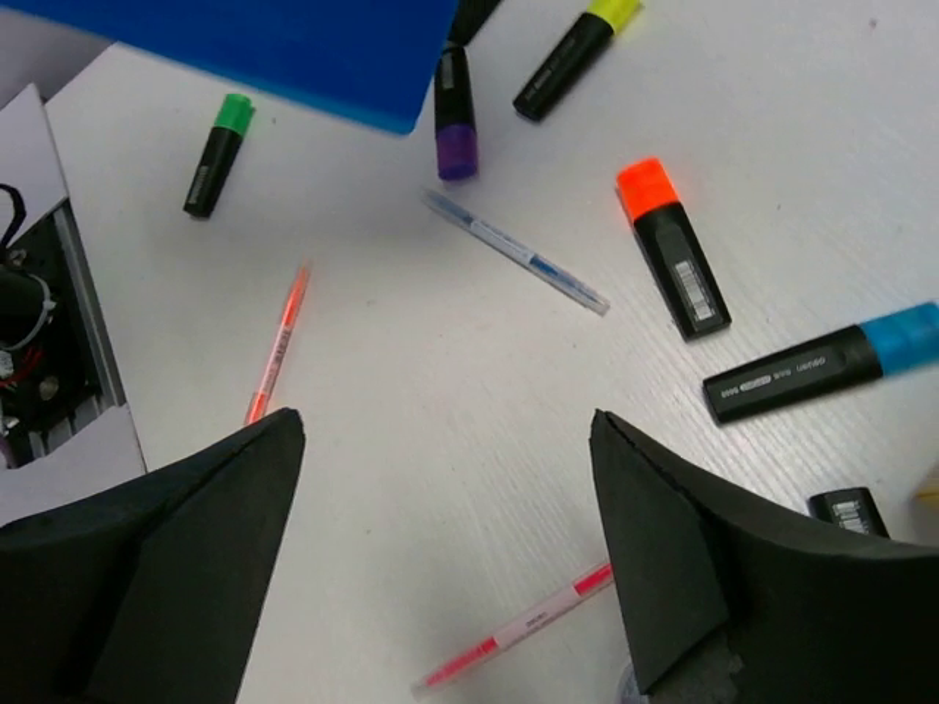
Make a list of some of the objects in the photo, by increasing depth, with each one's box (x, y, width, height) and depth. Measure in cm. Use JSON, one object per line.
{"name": "blue plastic object", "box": [4, 0, 454, 133], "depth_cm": 25.1}
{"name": "blue plastic object", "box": [860, 302, 79, 75], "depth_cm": 25.2}
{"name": "blue pen", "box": [704, 302, 235, 122], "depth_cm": 25.2}
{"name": "red pen", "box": [412, 563, 201, 135], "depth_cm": 28.5}
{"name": "yellow highlighter", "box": [514, 0, 127, 122], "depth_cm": 36.0}
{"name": "blue pen", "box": [424, 189, 186, 126], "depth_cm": 38.0}
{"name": "purple highlighter", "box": [434, 43, 44, 139], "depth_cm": 38.4}
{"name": "orange highlighter", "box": [245, 263, 66, 162], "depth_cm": 38.6}
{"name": "green highlighter", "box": [183, 94, 72, 125], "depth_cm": 46.6}

